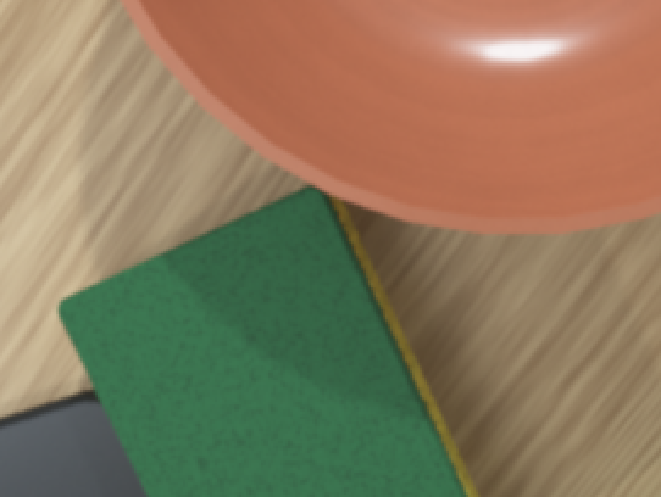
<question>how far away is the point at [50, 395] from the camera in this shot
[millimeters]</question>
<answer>280 millimeters</answer>
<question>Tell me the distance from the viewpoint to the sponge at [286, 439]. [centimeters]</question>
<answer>24.8 centimeters</answer>
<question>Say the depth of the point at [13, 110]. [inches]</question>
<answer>10.8 inches</answer>
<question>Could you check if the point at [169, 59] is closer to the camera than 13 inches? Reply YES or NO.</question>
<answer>YES</answer>
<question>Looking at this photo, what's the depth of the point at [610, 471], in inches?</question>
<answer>10.5 inches</answer>
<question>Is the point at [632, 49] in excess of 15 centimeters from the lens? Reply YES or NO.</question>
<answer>YES</answer>
